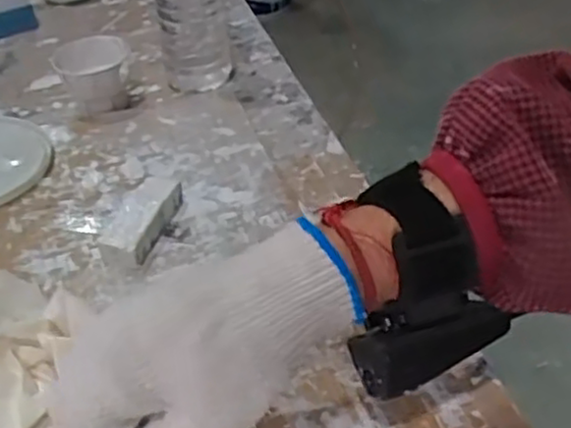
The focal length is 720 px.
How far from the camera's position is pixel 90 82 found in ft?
1.87

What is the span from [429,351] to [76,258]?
0.24 m

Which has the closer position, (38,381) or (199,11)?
(38,381)

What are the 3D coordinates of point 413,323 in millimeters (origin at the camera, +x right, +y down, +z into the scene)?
(54, 47, 307)

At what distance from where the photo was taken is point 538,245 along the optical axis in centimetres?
27.5

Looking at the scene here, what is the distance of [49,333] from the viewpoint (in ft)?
1.08

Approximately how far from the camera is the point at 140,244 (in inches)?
17.16

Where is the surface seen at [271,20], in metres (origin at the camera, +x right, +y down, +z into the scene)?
(-0.051, -0.691, 2.602)

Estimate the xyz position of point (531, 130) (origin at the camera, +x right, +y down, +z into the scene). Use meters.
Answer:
(0.095, -0.032, 0.286)

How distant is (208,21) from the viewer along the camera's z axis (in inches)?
23.00

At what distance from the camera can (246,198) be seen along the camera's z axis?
489 millimetres

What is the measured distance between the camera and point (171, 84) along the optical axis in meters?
0.63

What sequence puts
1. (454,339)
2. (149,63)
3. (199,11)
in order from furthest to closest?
(149,63) → (199,11) → (454,339)

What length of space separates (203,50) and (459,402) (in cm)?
37.3

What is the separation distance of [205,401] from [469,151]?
140 mm

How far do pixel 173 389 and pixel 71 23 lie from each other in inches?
24.18

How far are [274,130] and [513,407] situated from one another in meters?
0.30

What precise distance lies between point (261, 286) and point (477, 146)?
100mm

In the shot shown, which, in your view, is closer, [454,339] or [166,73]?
[454,339]

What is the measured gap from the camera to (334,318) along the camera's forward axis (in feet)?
0.91

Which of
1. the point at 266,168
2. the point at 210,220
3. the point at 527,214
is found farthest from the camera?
the point at 266,168

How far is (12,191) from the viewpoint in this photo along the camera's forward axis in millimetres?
501

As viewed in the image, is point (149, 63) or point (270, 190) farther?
point (149, 63)
